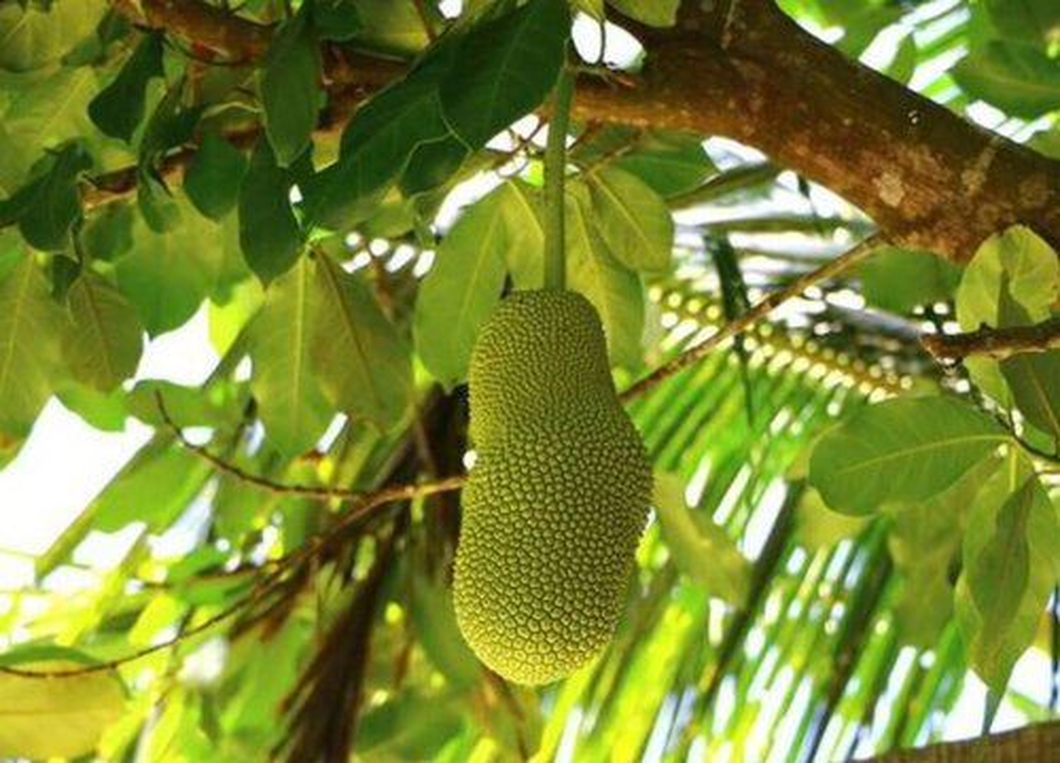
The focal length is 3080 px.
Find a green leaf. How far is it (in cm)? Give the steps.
Position in the image: (289, 363)
Endpoints: (287, 272), (291, 456)
Span in pixels = √((291 - 287)² + (456 - 272)²) = 184 px
Physical span ≈ 15.0 cm
Depth = focal length · physical span / span in pixels = 3080 · 15.0 / 184 = 251.1 cm
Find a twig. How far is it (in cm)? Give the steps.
Position in the image: (755, 314)
Endpoints: (622, 399), (885, 236)
Span in pixels = √((885 - 622)² + (399 - 236)²) = 309 px
Physical span ≈ 22.5 cm
Depth = focal length · physical span / span in pixels = 3080 · 22.5 / 309 = 224.3 cm
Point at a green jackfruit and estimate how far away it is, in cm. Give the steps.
Position in the image: (548, 490)
Endpoints: (543, 681), (552, 291)
Span in pixels = √((552 - 543)² + (681 - 291)²) = 390 px
Physical span ≈ 25.3 cm
Depth = focal length · physical span / span in pixels = 3080 · 25.3 / 390 = 199.8 cm
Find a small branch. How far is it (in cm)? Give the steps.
Position in the image: (308, 488)
Endpoints: (162, 418), (456, 488)
Span in pixels = √((456 - 162)² + (488 - 418)²) = 302 px
Physical span ≈ 23.5 cm
Depth = focal length · physical span / span in pixels = 3080 · 23.5 / 302 = 239.7 cm
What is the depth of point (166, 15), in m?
2.169
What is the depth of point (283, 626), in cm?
286.1
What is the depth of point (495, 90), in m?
1.842
